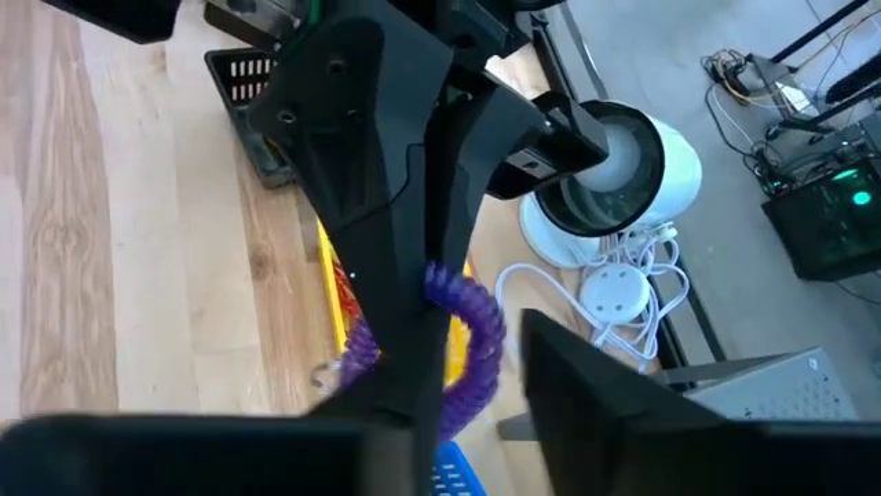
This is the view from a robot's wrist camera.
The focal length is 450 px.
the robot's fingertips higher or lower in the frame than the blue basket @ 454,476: higher
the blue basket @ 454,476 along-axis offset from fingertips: 0.141 meters
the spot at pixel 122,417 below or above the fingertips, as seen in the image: below
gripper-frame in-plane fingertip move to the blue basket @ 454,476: 0.001 meters left; 0.203 meters down
